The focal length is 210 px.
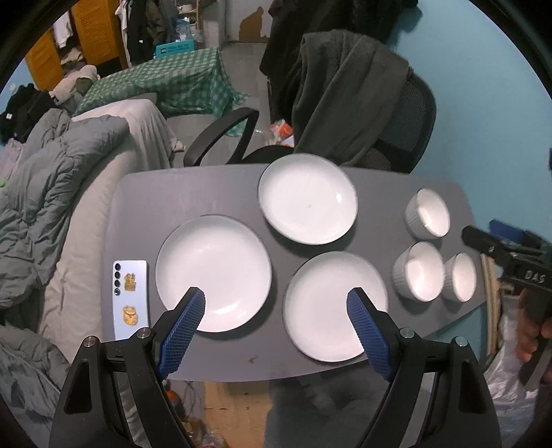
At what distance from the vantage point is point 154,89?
897 mm

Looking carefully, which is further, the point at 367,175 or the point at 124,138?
the point at 124,138

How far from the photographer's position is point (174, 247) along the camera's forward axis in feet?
0.955

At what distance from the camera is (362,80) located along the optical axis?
1.011 ft

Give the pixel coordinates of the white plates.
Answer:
(214,272)

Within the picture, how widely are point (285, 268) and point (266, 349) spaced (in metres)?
0.124

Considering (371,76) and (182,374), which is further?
(371,76)

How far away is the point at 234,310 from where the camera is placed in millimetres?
278

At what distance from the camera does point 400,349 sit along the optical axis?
0.065 metres

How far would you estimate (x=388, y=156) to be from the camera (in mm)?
395

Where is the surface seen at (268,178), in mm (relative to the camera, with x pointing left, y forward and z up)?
(10, 333, 87)

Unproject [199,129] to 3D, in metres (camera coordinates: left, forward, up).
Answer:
(0.475, 1.160, 0.652)

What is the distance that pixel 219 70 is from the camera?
101.0cm

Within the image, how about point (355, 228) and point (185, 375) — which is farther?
point (355, 228)

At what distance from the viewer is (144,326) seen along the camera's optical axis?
0.249 meters

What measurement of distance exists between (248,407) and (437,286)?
95.4cm

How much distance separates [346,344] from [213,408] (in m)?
0.888

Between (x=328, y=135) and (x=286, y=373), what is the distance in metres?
0.471
